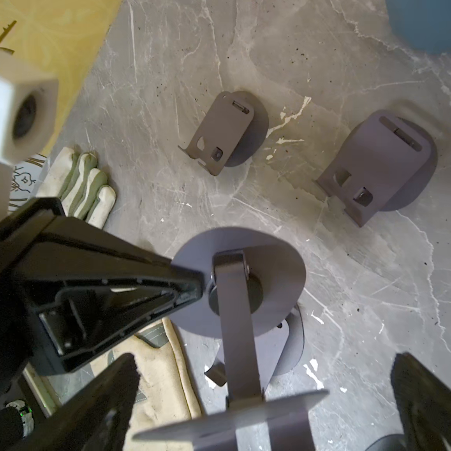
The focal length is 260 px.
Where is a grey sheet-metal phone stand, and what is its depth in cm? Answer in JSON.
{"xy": [377, 174], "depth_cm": 22.7}
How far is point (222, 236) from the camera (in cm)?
12.3
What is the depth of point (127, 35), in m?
0.405
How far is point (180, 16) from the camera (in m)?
0.367
